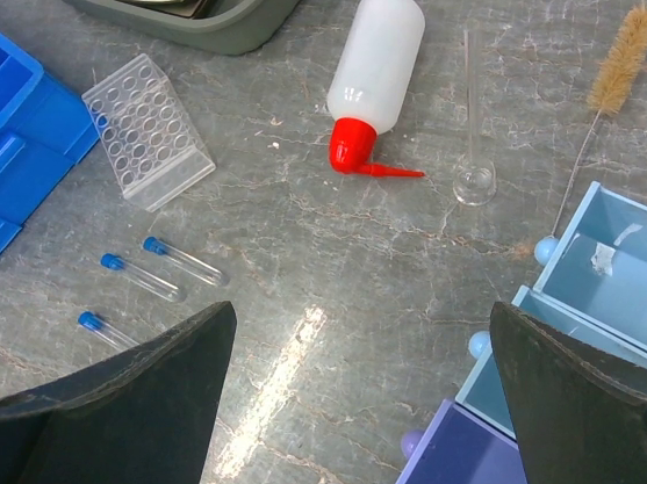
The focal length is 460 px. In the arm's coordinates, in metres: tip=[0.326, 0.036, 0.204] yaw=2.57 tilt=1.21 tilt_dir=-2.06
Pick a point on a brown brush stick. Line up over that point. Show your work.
Brown brush stick: at (619, 59)
Spot straight below the gripper: (419, 365)
Error right in the picture ≈ 0.162 m
Error up in the picture ≈ 0.217 m
Picture right, in the arm's axes = (cos(yaw), sin(yaw)) = (cos(2.57), sin(2.57)) = (-0.841, 0.541)
Picture up, in the arm's axes = (-sin(yaw), cos(yaw)) = (-0.541, -0.841)
Move = error right × picture right + error up × picture up = 0.162 × (-0.841, 0.541) + 0.217 × (-0.541, -0.841) = (-0.254, -0.095) m
Target = tip + move = (0.326, 0.036) + (-0.254, -0.095) = (0.072, -0.059) m
Distance to move = √((-0.254)² + (-0.095)²) = 0.271 m
Lined up to begin with (within 0.02 m)? 0.271 ≥ 0.02, so no
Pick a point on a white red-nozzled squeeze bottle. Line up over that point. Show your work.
White red-nozzled squeeze bottle: at (372, 82)
Spot straight below the gripper: (419, 365)
Error right in the picture ≈ -0.022 m
Error up in the picture ≈ 0.204 m
Picture right, in the arm's axes = (cos(yaw), sin(yaw)) = (cos(2.57), sin(2.57)) = (-0.841, 0.541)
Picture up, in the arm's axes = (-sin(yaw), cos(yaw)) = (-0.541, -0.841)
Move = error right × picture right + error up × picture up = -0.022 × (-0.841, 0.541) + 0.204 × (-0.541, -0.841) = (-0.092, -0.183) m
Target = tip + move = (0.326, 0.036) + (-0.092, -0.183) = (0.234, -0.147) m
Distance to move = √((-0.092)² + (-0.183)²) = 0.205 m
Lined up to begin with (within 0.02 m)? 0.205 ≥ 0.02, so no
